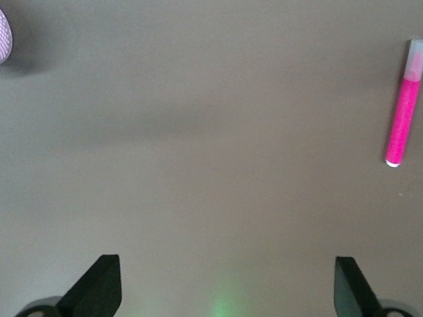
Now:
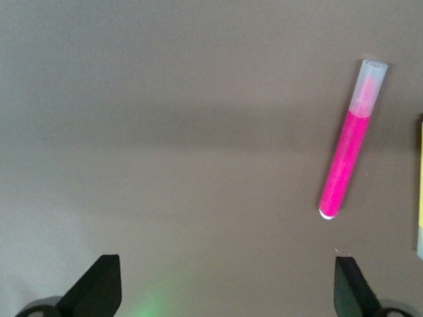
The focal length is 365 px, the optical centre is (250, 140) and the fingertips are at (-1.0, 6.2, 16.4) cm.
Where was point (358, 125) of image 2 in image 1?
[412, 88]
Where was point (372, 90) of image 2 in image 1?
[421, 60]
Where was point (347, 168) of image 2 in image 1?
[407, 123]
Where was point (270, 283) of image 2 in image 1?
[347, 235]
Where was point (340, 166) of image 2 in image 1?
[402, 123]
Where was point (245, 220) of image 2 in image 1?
[325, 183]
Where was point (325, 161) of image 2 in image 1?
[388, 121]
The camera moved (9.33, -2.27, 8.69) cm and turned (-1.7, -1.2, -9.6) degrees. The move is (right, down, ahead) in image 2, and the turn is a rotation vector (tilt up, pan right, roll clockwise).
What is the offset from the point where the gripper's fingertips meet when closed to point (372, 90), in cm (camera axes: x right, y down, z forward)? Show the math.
Same point in image 1: (421, 60)
Lens distortion: small
Corrected for the turn = (421, 60) rotated by (1.7, 1.2, 9.6) degrees = (444, 79)
Shift in x = 444 − 372 = 72 px
Pixels from centre = 444 − 250 = 194 px
Depth = (focal length × move right − pixels from centre × move ahead) / shift = (365 × 9.33 − 194 × 8.69) / 72 = (3405.45 − 1685.86) / 72 = 1719.59 / 72 = 23.9 cm
Right of the camera = (x − centre x) × depth / focal length = (372 − 250) × 23.9 / 365 = 8.0 cm
Down from the camera = (y − centre y) × depth / focal length = (90 − 140) × 23.9 / 365 = -3.3 cm
From the fingertips = (right, down, depth) − fingertips = (8.0, -3.3, 23.9) − (-1.0, 6.2, 16.4) = (9.0, -9.5, 7.5) cm
Is that point where the fingertips would close? no
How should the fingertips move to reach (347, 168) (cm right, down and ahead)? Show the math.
Same point in image 1: (407, 123)
Lens distortion: small
Corrected for the turn = (407, 123) rotated by (1.7, 1.2, 9.6) degrees = (418, 139)
Shift in x = 418 − 347 = 71 px
Pixels from centre = 418 − 250 = 168 px
Depth = (focal length × move right − pixels from centre × move ahead) / shift = (365 × 9.33 − 168 × 8.69) / 71 = (3405.45 − 1459.92) / 71 = 1945.53 / 71 = 27.4 cm
Right of the camera = (x − centre x) × depth / focal length = (347 − 250) × 27.4 / 365 = 7.3 cm
Down from the camera = (y − centre y) × depth / focal length = (168 − 140) × 27.4 / 365 = 2.1 cm
From the fingertips = (right, down, depth) − fingertips = (7.3, 2.1, 27.4) − (-1.0, 6.2, 16.4) = (8.3, -4.1, 11.0) cm
Is that point where the fingertips would close? no
